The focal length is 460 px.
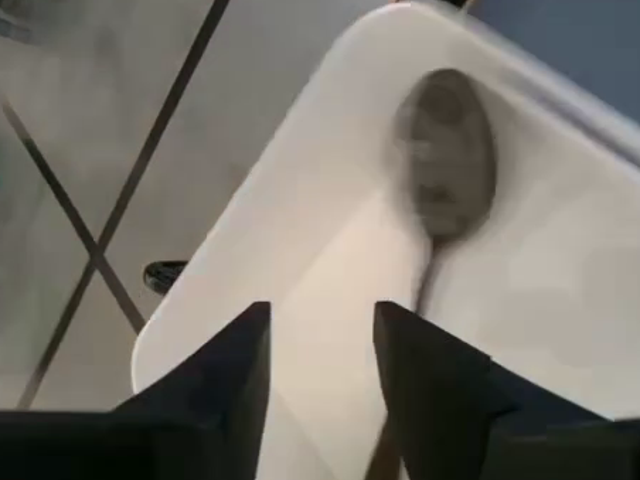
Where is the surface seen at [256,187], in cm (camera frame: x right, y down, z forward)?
(-2.2, -1.8, 15.7)

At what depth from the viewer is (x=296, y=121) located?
14.9 centimetres

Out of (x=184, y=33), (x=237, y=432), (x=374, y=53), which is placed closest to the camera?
(x=237, y=432)

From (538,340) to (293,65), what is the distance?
1306 mm

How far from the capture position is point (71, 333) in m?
1.912

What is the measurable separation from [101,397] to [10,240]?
1.118 m

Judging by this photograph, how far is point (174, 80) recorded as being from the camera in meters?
1.632

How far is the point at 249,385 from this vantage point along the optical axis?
71mm

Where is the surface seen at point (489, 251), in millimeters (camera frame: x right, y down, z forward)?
(67, 5, 190)

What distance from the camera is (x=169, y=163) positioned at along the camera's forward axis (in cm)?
163.1

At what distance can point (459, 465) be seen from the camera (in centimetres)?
6.9

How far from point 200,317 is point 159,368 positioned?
34 millimetres

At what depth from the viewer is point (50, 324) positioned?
2.013 m

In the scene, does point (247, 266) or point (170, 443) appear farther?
point (247, 266)

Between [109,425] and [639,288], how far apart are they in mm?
179

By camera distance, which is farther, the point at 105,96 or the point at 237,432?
the point at 105,96

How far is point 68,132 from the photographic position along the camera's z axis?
6.668 ft

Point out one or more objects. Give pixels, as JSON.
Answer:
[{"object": "white bin", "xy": [317, 264]}]
